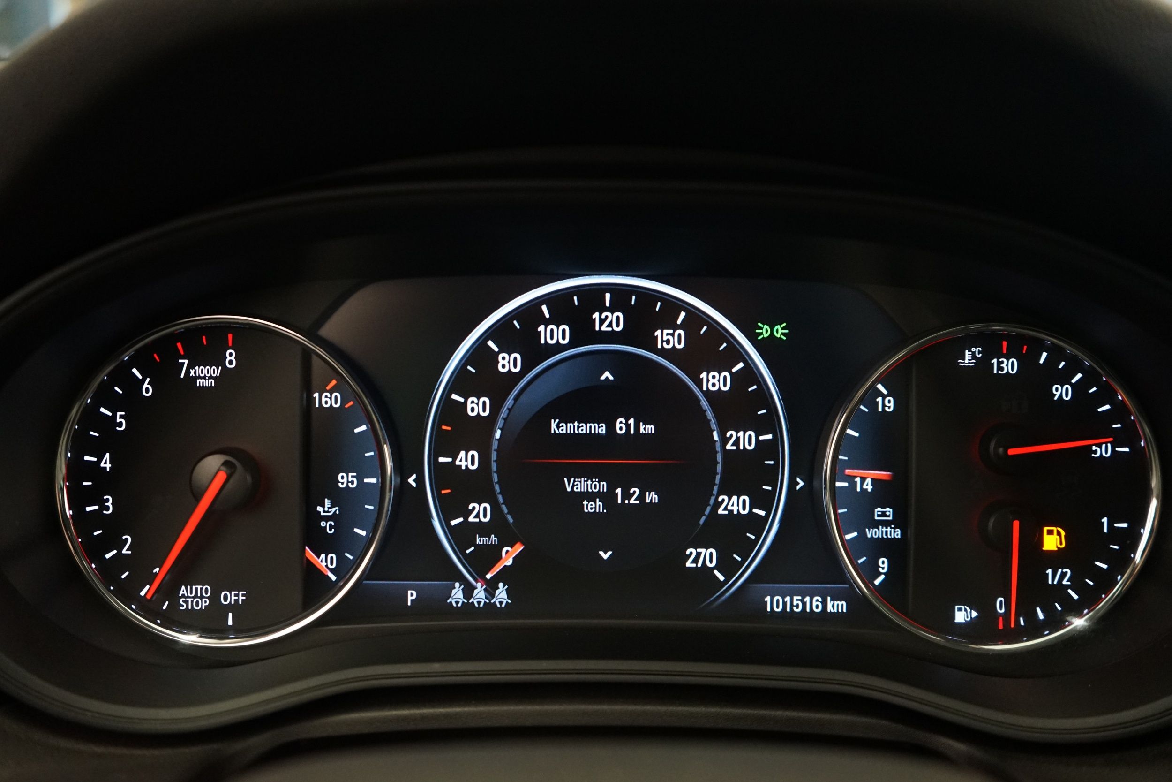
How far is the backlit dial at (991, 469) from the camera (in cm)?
30.5
